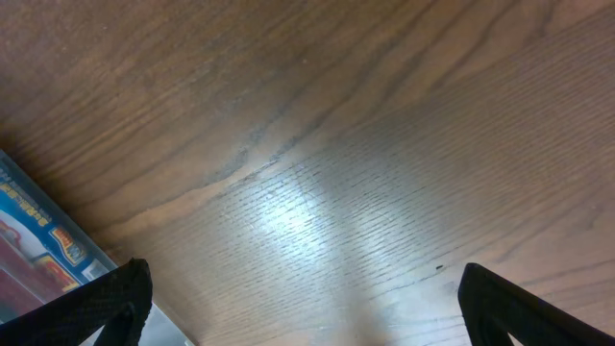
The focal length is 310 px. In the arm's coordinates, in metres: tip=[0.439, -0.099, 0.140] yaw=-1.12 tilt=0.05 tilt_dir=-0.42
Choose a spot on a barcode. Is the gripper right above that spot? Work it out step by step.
Barcode: at (88, 272)
Going straight down, the gripper lands at: (298, 140)
Error right in the picture: about -0.174 m
Error up in the picture: about -0.105 m
Picture right, in the arm's axes = (cos(yaw), sin(yaw)) = (cos(-1.12), sin(-1.12)) = (0.436, -0.900)
Picture up, in the arm's axes = (-sin(yaw), cos(yaw)) = (0.900, 0.436)
Move = error right * picture right + error up * picture up = -0.174 * (0.436, -0.900) + (-0.105) * (0.900, 0.436) = (-0.170, 0.111) m
Goal = tip + move = (0.439, -0.099) + (-0.170, 0.111) = (0.269, 0.012) m
Distance to move = sqrt((-0.170)^2 + 0.111^2) = 0.203 m
Lined up (within 0.02 m)? 0.203 >= 0.02, so no
